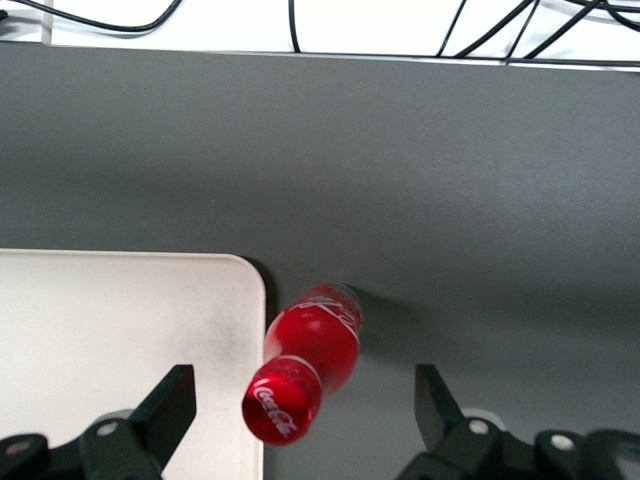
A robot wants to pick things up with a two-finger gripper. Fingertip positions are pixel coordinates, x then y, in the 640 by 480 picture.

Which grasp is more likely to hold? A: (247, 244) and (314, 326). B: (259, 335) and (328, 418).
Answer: B

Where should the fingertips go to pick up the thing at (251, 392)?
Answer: [[241, 351], [345, 405]]

